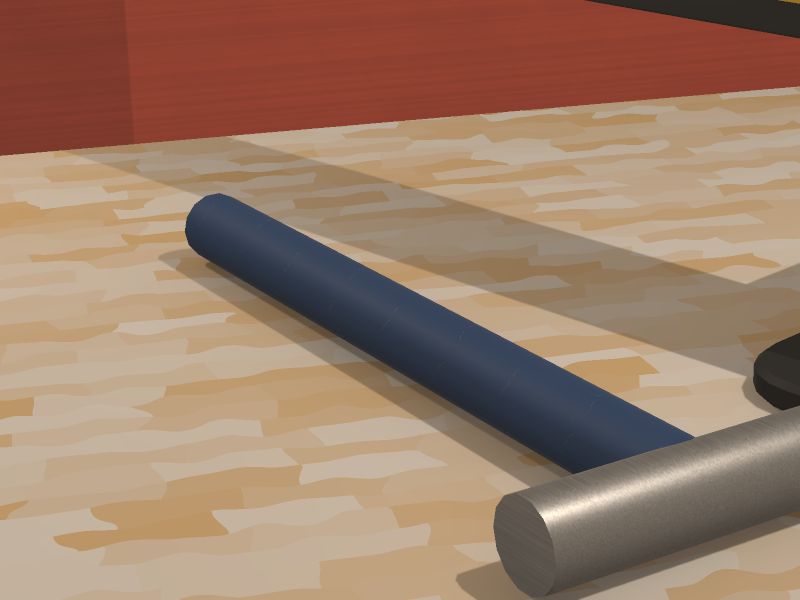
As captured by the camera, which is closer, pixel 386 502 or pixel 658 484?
pixel 658 484

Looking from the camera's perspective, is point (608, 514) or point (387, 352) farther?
point (387, 352)

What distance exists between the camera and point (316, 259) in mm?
662

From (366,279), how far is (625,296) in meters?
0.10

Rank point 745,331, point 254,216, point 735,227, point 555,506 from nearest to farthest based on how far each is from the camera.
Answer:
1. point 555,506
2. point 745,331
3. point 254,216
4. point 735,227

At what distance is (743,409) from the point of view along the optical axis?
23.50 inches

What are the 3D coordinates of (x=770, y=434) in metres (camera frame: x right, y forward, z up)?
(0.098, 0.517, -0.035)

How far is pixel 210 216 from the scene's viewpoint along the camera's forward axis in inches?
28.26

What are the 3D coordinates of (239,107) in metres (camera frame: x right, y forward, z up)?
(-0.079, 0.963, 0.094)

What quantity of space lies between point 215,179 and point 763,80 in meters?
0.33

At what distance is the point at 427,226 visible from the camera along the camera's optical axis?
30.41 inches

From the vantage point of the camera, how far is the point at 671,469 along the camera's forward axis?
500 mm

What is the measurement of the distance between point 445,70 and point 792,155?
0.665 ft

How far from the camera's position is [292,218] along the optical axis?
0.79m

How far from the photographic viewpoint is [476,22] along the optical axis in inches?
38.52

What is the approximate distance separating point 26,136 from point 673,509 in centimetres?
52.8

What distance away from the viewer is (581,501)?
48.5 cm
